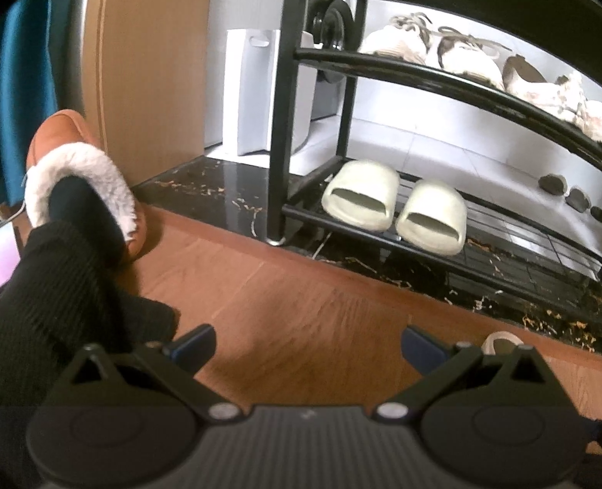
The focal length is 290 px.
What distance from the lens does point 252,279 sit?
32.6cm

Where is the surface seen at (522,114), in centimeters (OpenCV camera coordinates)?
(22.3, -13.7, 20.4)

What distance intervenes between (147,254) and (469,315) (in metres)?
0.424

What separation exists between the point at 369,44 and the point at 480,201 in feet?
1.377

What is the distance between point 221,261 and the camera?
1.141 ft

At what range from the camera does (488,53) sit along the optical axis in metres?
0.257

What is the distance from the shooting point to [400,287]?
34.1 centimetres

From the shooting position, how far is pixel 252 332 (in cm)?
26.4

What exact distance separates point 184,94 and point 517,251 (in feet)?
2.595

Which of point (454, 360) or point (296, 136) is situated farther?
point (296, 136)

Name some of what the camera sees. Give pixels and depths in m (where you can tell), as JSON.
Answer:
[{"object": "orange fur-lined slipper", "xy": [79, 160]}, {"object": "black-clad leg", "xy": [51, 285]}, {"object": "white bag", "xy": [252, 89], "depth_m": 0.620}]

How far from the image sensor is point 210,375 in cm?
21.9

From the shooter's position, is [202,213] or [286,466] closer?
[286,466]

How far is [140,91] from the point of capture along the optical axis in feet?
1.442

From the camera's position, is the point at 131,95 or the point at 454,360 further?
the point at 131,95

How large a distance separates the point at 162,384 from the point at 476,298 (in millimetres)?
385

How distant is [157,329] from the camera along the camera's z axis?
0.238m

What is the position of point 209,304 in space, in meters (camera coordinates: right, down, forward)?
(-0.097, 0.062, 0.287)
